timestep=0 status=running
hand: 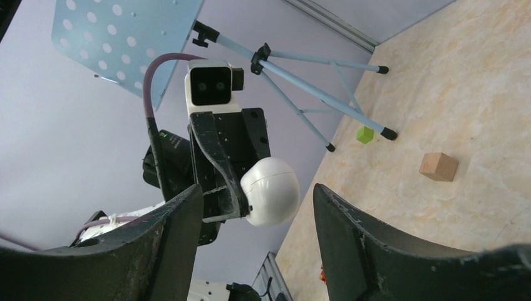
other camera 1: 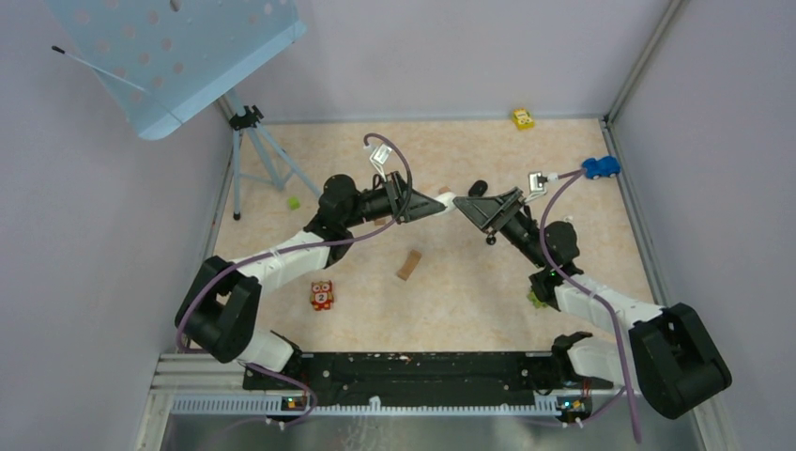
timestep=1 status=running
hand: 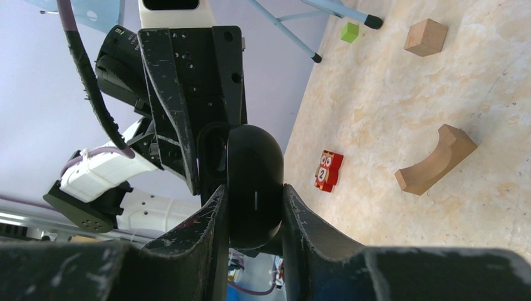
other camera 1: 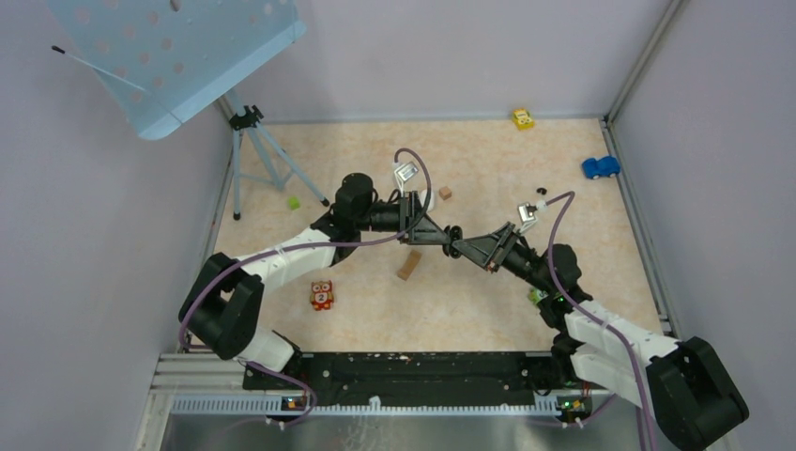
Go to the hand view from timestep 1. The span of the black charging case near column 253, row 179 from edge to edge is 2.5 centimeters.
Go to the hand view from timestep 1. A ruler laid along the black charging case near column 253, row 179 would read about 5.8 centimeters.
